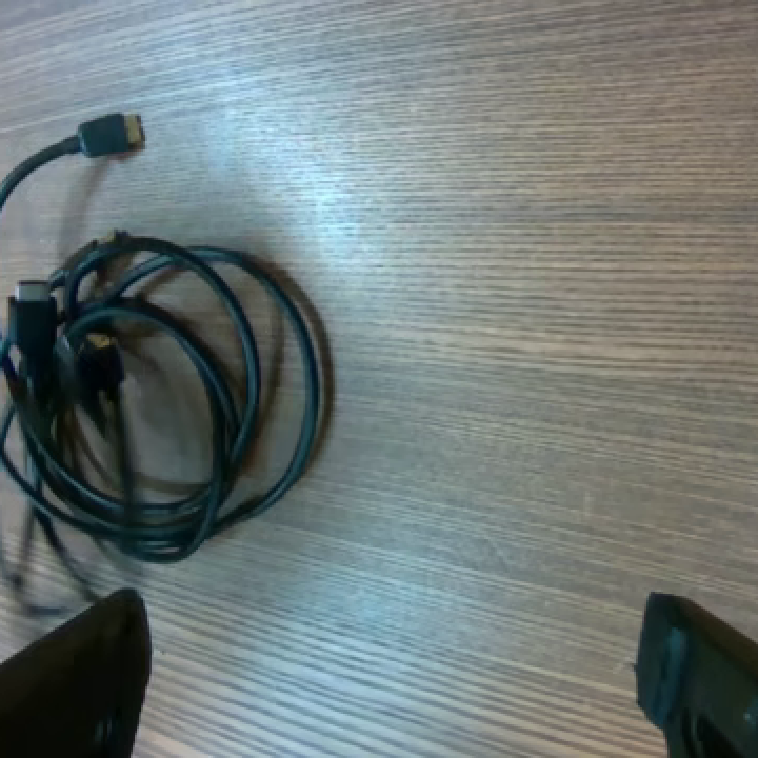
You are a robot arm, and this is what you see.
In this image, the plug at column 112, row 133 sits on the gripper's left.
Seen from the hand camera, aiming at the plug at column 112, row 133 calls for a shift up.
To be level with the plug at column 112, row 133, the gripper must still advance 251 millimetres.
